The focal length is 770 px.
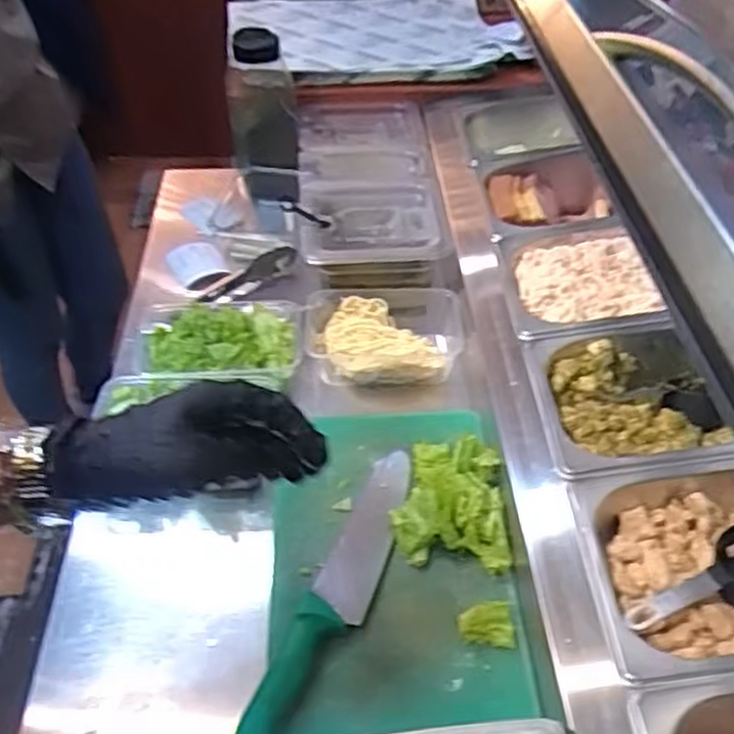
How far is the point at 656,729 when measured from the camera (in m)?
0.454

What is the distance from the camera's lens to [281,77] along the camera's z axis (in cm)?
114.4

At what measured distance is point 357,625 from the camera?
59.6 centimetres

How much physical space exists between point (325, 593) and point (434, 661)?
104 millimetres

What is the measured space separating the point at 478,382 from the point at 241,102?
2.101ft

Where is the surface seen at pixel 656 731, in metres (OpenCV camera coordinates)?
(0.179, 0.225, 0.454)

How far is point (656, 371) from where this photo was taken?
729 mm

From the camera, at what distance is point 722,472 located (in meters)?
0.588

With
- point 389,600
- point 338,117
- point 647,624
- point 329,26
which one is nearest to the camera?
point 647,624

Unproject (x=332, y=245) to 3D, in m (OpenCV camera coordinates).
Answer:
(-0.040, -0.142, 0.929)

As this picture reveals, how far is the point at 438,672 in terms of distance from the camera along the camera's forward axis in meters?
0.571

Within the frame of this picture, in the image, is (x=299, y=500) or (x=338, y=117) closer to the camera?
(x=299, y=500)

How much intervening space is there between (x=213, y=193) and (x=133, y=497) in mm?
836

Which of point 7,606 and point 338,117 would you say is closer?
point 338,117

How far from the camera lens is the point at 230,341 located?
853mm

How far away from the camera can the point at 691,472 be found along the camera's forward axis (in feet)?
1.943

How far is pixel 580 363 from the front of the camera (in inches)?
28.08

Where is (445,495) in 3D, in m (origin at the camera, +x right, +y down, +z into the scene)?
(0.068, 0.111, 0.657)

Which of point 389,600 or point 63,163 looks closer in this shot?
point 389,600

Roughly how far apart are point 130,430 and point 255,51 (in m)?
0.819

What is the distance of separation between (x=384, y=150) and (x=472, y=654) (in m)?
0.709

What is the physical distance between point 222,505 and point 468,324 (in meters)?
0.345

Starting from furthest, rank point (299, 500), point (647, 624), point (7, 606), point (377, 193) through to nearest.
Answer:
point (7, 606)
point (377, 193)
point (299, 500)
point (647, 624)
